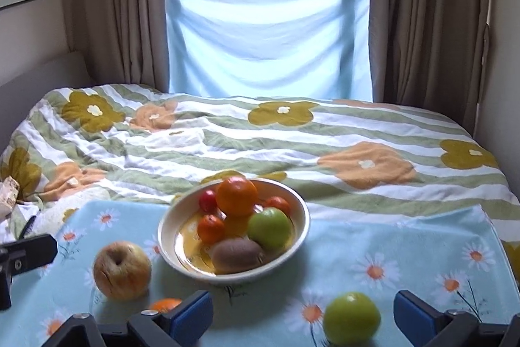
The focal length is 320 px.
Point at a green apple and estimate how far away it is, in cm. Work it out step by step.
Location: (352, 318)
Opposite edges: (322, 322), (380, 314)
Size in pixels = sqrt((380 - 322)^2 + (322 - 314)^2) = 59 px
True size: about 5.5 cm
Depth = focal length * true size / size in pixels = 320 * 5.5 / 59 = 29.8 cm
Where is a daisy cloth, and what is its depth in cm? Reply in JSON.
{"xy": [424, 264], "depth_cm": 38.1}
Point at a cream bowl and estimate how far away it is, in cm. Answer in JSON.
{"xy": [297, 230], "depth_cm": 40.1}
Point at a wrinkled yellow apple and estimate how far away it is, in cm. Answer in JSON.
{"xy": [122, 271], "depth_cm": 30.4}
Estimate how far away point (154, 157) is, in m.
0.988
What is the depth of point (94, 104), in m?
1.148
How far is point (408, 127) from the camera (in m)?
1.123
